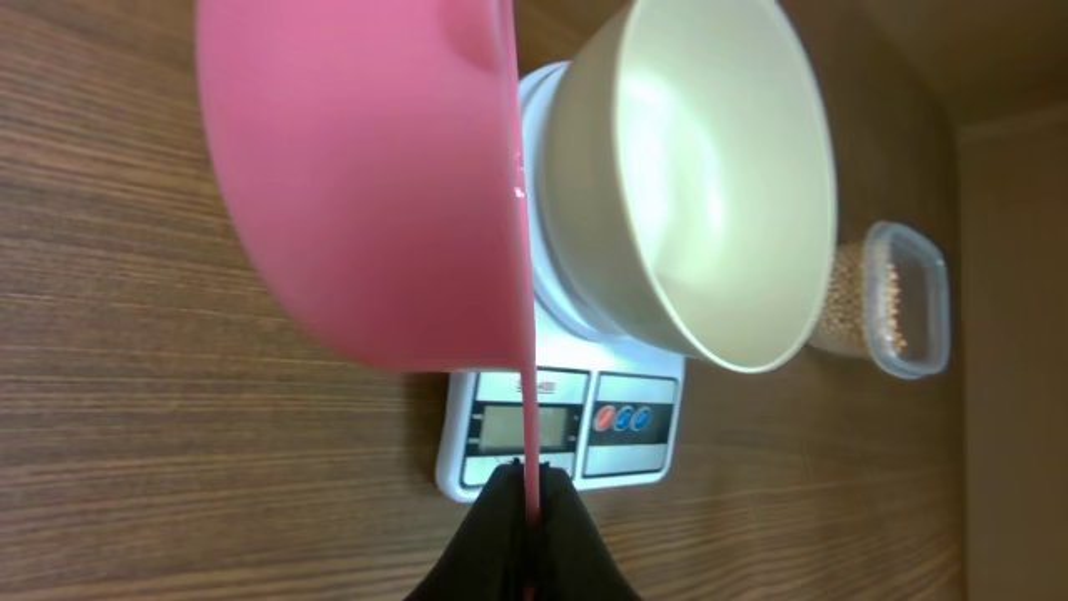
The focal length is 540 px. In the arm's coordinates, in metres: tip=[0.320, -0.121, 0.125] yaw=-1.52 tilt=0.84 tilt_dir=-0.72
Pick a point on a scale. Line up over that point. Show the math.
Scale: pixel (609, 378)
Going straight down, the gripper lands at: (304, 418)
Gap right in the picture: about 0.145 m
Gap up in the picture: about 0.015 m
Picture right, in the arm's axes = (cos(yaw), sin(yaw)) = (cos(-1.52), sin(-1.52)) = (0.051, -0.999)
Picture up, in the arm's axes = (-sin(yaw), cos(yaw)) = (0.999, 0.051)
Move = gap right * picture right + gap up * picture up = 0.145 * (0.051, -0.999) + 0.015 * (0.999, 0.051) = (0.022, -0.144) m
Target = tip + move = (0.320, -0.121) + (0.022, -0.144) = (0.342, -0.265) m
Distance to move = sqrt(0.022^2 + (-0.144)^2) = 0.146 m
Lined up to begin with (within 0.02 m)? 0.146 >= 0.02, so no
